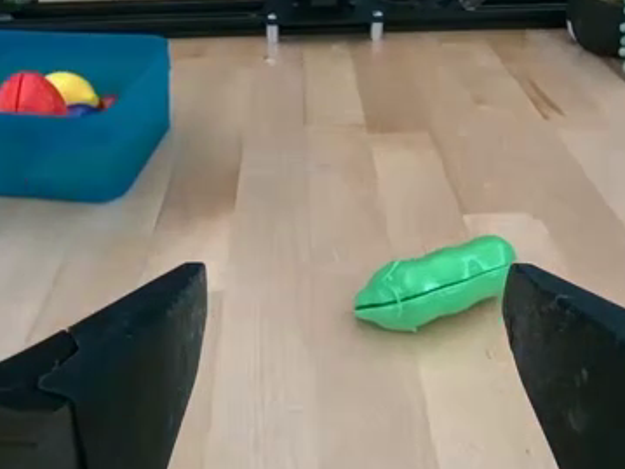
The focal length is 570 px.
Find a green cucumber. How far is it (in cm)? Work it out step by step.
Pixel: (436, 285)
Opposite edges: (426, 255), (443, 315)
Apparent span = √((443 − 426)² + (315 − 255)²) = 62 px
Real span ≈ 2.9 cm
Depth = focal length × real span / apparent span = 570 × 2.9 / 62 = 26.7 cm
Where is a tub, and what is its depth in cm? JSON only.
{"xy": [7, 124], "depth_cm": 32.7}
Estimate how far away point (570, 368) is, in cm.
8.4
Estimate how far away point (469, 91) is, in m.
0.475
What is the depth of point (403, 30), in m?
0.586
